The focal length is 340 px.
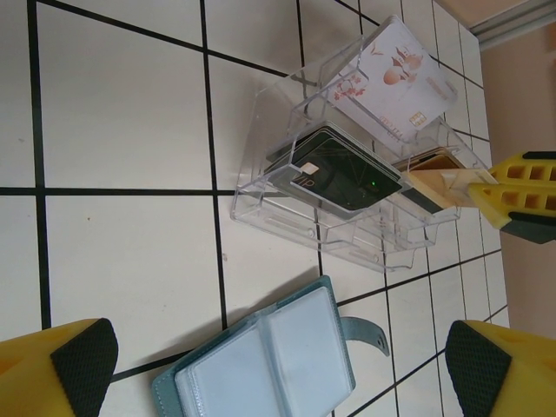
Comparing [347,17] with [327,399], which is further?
[347,17]

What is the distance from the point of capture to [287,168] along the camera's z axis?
0.21 m

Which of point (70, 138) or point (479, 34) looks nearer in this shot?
point (70, 138)

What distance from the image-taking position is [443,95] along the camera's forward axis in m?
0.23

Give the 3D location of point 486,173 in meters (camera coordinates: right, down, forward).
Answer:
(0.145, -0.026, 0.236)

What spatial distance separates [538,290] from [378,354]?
0.47 metres

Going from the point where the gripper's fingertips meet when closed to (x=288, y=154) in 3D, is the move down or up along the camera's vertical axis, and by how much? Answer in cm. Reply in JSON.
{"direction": "up", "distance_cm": 6.9}

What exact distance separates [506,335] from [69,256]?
18.4 centimetres

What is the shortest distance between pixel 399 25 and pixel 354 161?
79mm

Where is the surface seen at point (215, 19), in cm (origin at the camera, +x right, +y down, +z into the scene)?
(-4.4, -13.8, 24.6)

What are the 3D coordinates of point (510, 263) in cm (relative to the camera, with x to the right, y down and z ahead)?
(44.8, 10.2, 65.1)

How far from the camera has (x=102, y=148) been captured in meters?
0.19

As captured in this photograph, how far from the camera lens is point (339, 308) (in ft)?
1.01

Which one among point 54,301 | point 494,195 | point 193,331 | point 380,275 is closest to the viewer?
point 54,301

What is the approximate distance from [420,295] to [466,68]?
16.49 inches

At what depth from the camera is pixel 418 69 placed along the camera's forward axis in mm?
207

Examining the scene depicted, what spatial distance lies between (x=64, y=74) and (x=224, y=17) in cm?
12.5

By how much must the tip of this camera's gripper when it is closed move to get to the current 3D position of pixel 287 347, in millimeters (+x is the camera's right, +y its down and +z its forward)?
(6, 66, 158)

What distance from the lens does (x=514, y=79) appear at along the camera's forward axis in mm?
651

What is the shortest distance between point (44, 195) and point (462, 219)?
0.52 m

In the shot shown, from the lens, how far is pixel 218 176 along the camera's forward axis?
23.6 cm

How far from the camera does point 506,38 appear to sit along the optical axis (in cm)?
65.5

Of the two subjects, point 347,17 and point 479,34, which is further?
point 479,34

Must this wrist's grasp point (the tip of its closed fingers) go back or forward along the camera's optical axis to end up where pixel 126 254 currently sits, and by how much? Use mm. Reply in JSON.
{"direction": "forward", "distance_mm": 97}

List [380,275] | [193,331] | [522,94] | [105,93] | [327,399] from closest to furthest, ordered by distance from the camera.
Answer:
[105,93] < [193,331] < [327,399] < [380,275] < [522,94]

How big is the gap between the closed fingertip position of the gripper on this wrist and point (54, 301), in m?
0.13

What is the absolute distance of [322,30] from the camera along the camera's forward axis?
32.8 centimetres
